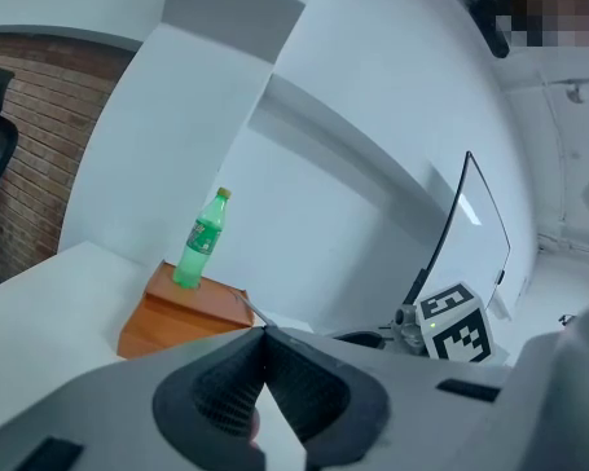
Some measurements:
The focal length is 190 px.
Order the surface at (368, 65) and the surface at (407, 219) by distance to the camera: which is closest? Should be the surface at (368, 65).
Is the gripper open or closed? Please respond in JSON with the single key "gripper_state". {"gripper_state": "closed"}
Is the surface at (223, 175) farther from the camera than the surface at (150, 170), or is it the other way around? The surface at (223, 175).
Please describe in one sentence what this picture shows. A tilted wide-angle view from a gripper shows a green bottle standing on an orange-brown object on a white surface, with a white cube bearing black-and-white markers and a whiteboard-like panel to the right.
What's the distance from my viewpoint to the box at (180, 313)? It's roughly 0.351m from the lens.
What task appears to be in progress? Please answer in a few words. Possibly approaching or handling a bottle.
